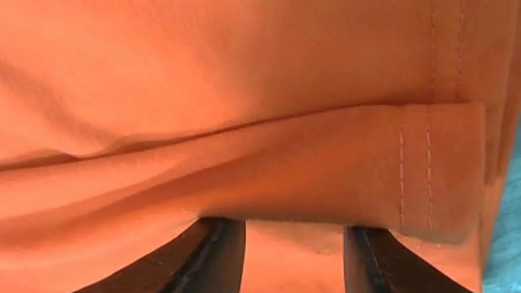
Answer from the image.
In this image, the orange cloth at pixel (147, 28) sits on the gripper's left.
